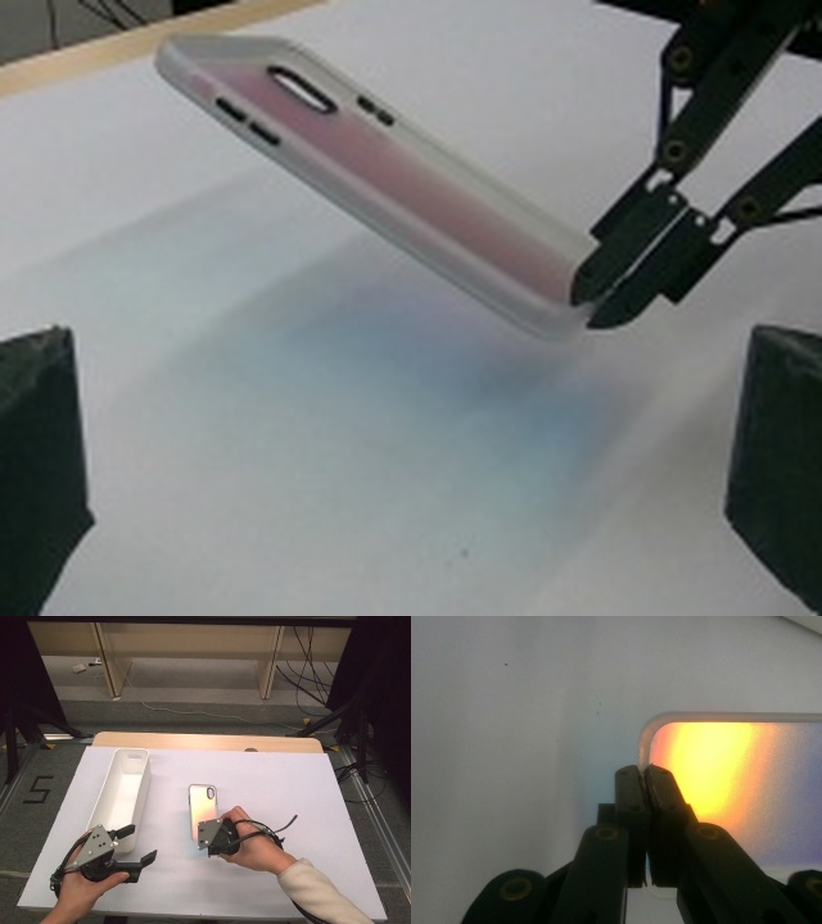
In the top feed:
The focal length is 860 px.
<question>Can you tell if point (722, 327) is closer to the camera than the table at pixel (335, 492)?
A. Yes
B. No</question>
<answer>B.</answer>
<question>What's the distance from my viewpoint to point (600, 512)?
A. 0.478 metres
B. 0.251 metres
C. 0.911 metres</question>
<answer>B.</answer>
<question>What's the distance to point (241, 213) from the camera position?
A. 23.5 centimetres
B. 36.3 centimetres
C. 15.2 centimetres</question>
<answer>B.</answer>
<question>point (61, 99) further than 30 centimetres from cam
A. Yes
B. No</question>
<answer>A.</answer>
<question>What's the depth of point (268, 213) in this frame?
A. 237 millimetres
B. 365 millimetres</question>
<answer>B.</answer>
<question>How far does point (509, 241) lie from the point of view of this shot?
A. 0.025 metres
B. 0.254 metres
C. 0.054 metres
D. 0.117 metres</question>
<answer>B.</answer>
